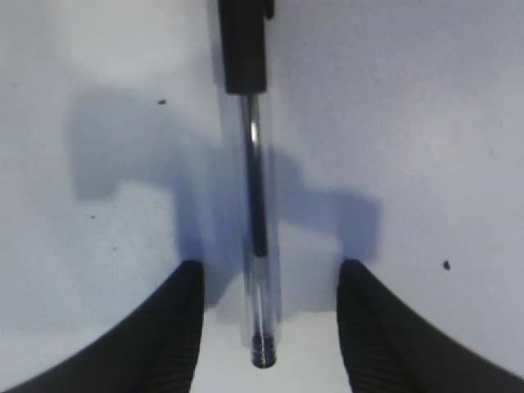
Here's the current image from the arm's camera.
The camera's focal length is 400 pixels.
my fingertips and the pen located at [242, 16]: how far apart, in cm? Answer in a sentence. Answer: From the fingertips, the distance to the pen located at [242, 16] comes to 8 cm.
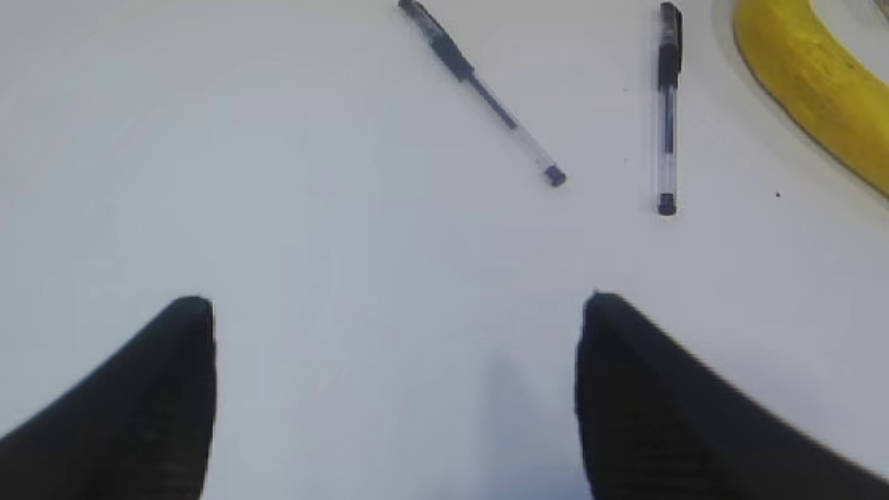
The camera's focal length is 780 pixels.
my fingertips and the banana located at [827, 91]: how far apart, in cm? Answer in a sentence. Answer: From the fingertips, the distance to the banana located at [827, 91] comes to 37 cm.
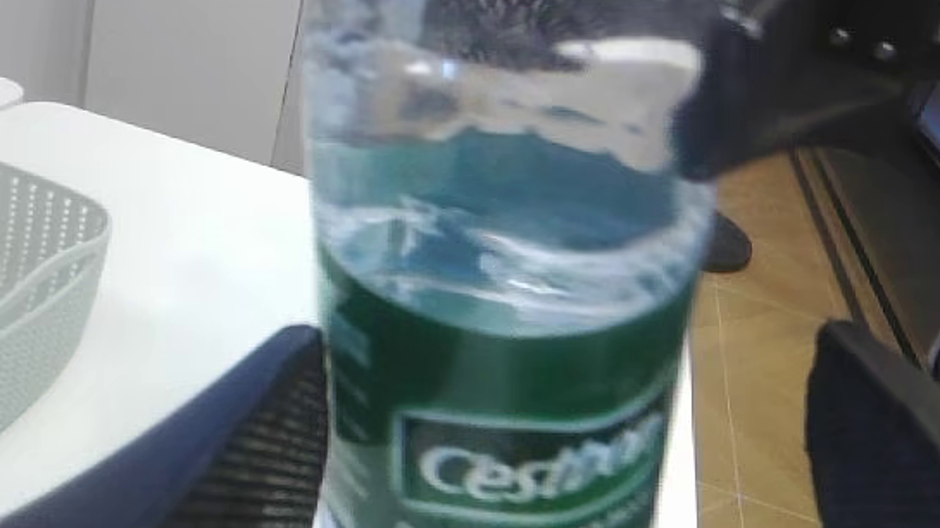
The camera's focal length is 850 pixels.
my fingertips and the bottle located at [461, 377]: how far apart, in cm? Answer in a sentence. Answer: From the fingertips, the distance to the bottle located at [461, 377] comes to 2 cm.
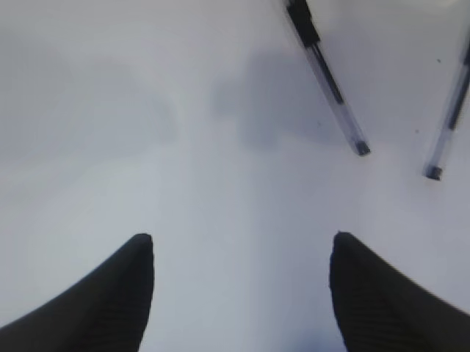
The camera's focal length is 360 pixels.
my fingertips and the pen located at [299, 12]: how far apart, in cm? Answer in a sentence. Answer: From the fingertips, the distance to the pen located at [299, 12] comes to 17 cm.
